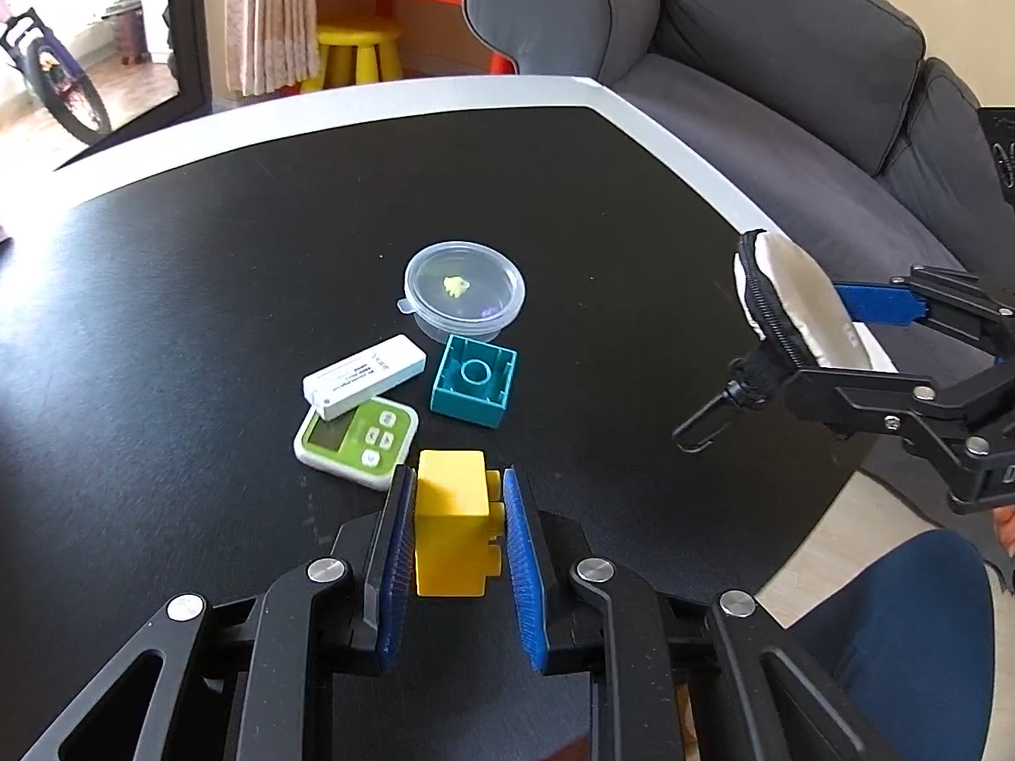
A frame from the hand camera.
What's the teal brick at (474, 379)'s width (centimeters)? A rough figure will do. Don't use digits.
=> three centimetres
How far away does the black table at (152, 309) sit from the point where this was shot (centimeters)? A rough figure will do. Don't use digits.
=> twenty-three centimetres
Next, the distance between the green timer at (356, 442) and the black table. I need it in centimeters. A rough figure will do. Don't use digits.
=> fifteen centimetres
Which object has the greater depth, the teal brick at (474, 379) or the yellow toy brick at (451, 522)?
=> the teal brick
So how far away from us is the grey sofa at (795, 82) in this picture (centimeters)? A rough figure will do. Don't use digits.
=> sixty-eight centimetres
